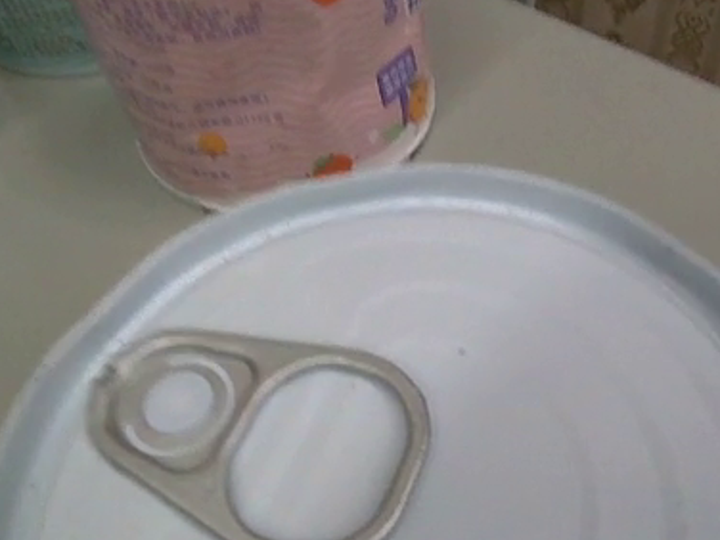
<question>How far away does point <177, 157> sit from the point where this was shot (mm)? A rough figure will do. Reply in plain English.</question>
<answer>It's 162 mm away.</answer>
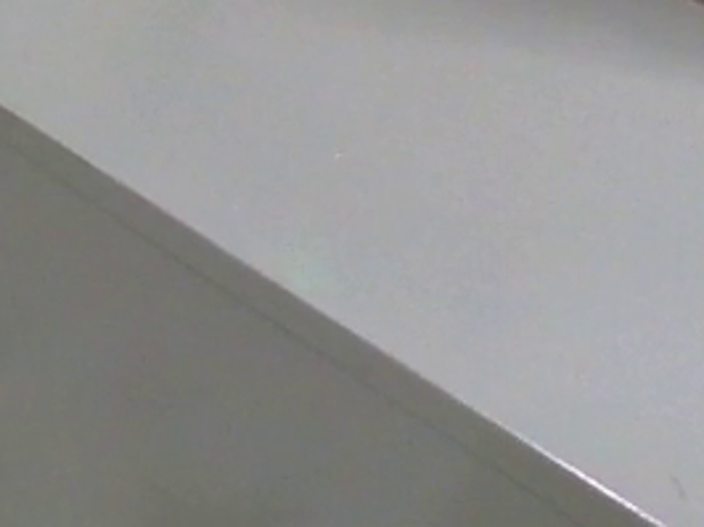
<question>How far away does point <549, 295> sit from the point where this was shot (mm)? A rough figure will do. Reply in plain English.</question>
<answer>It's 226 mm away.</answer>
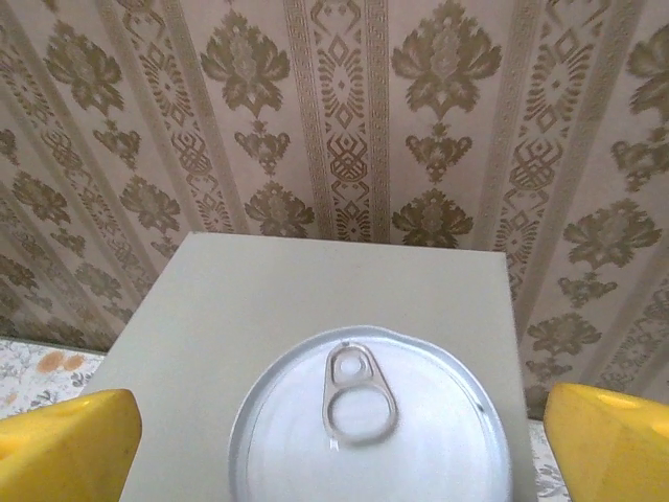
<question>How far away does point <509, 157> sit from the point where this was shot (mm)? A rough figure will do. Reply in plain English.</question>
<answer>It's 300 mm away.</answer>
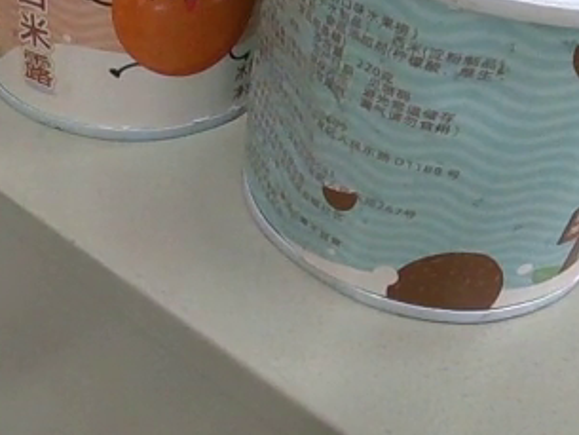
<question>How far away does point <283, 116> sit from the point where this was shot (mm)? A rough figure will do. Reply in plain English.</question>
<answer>It's 130 mm away.</answer>
